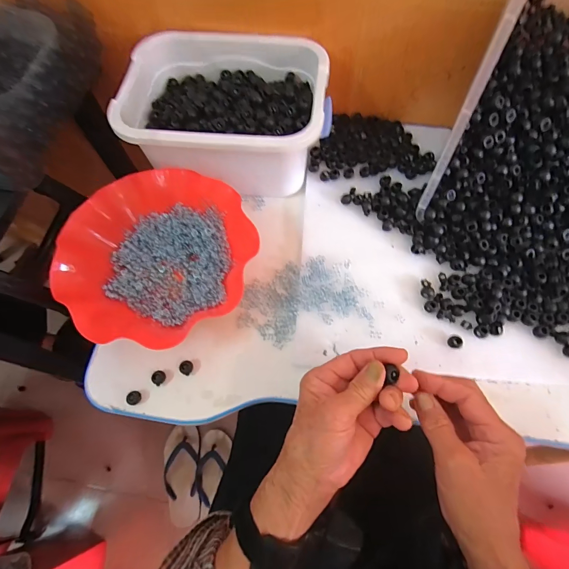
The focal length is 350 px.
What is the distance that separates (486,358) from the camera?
0.39 m

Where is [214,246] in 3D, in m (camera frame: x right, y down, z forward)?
(-0.088, -0.047, 0.438)

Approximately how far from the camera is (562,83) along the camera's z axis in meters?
0.39

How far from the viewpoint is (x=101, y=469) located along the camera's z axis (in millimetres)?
960

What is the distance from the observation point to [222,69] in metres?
0.49

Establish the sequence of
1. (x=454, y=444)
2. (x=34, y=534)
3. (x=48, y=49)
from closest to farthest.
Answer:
(x=454, y=444) < (x=48, y=49) < (x=34, y=534)

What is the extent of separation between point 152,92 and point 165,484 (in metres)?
0.90

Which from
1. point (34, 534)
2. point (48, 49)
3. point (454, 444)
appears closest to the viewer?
point (454, 444)

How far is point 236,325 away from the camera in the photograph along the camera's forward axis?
0.42 m

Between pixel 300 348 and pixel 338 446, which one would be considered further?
pixel 300 348

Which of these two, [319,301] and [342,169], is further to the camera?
[342,169]

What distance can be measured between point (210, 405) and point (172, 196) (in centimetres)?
26.8

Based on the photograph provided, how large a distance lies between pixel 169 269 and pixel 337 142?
0.30 m

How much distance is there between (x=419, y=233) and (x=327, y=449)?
0.30 metres

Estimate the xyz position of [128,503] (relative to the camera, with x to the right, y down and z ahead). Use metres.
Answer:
(-0.411, 0.573, 0.911)

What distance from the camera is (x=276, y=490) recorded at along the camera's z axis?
0.28m

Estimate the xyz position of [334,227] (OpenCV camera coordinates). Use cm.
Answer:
(6.7, -7.6, 46.3)

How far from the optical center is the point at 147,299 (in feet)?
1.41

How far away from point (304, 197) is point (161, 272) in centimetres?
22.2

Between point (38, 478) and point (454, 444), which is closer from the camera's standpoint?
point (454, 444)

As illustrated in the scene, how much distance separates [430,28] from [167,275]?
449 mm

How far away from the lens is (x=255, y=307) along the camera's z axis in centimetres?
43.0

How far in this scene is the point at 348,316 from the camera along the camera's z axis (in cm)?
41.0
